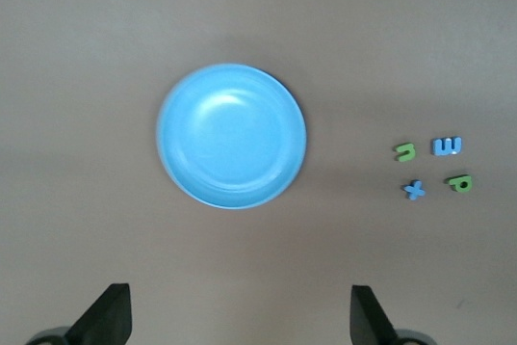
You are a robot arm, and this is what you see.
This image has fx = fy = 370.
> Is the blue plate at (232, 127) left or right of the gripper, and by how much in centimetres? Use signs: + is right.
-3.4
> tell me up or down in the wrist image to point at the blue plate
up
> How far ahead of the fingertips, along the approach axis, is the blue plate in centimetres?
36.8
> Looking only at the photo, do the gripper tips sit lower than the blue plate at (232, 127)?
yes
